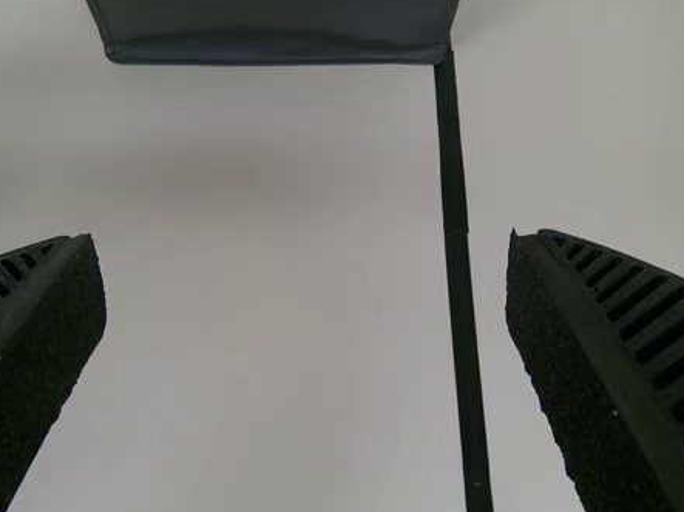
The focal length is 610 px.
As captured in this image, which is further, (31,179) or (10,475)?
(31,179)

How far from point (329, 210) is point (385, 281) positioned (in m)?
0.07

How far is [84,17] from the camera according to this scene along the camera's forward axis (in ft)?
1.75

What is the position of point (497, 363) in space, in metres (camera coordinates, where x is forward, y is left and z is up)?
(0.435, -0.111, -0.075)

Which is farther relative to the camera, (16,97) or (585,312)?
(16,97)

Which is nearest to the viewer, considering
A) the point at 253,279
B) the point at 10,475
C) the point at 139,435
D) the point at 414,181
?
the point at 10,475

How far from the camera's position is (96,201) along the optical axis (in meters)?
0.47

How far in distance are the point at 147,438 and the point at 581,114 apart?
0.43m

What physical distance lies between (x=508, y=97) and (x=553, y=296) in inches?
18.12

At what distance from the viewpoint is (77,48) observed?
0.52 meters

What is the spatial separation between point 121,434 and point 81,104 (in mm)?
271

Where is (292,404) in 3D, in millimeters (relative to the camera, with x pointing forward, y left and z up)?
(420, 33, -100)

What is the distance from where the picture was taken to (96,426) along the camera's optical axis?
0.41 meters

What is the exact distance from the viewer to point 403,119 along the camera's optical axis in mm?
505

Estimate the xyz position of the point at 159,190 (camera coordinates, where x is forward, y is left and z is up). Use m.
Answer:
(0.474, 0.143, 0.052)

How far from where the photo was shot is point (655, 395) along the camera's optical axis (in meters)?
0.07

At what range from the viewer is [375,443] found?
413 mm

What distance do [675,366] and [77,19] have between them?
582mm

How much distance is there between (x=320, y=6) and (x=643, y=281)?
41.9 centimetres

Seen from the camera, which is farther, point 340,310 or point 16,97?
point 16,97

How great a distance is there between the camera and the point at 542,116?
51.0 centimetres

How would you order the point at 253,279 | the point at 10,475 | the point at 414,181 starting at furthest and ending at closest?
the point at 414,181 > the point at 253,279 > the point at 10,475

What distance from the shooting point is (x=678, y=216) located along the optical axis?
481mm
